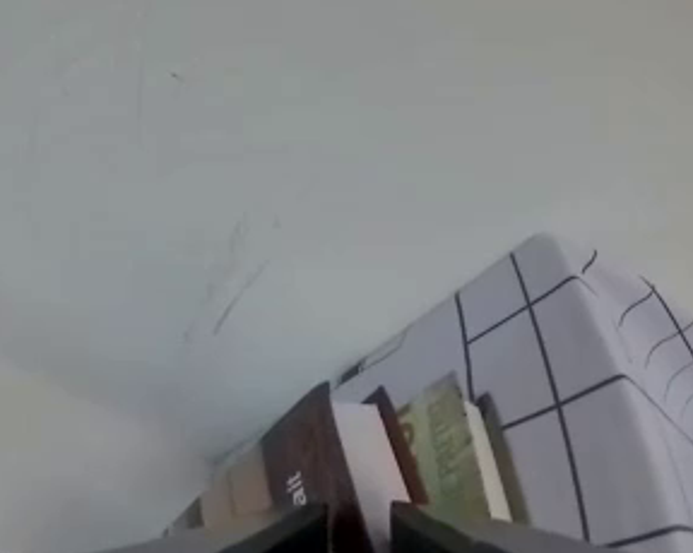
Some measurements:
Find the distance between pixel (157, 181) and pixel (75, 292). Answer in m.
0.18 meters
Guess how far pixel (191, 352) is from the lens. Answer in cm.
37 centimeters
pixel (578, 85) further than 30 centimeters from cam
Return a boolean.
false
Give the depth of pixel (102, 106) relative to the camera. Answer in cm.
20 centimeters
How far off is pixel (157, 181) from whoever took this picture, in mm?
236 millimeters
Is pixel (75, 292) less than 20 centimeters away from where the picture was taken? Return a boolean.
false
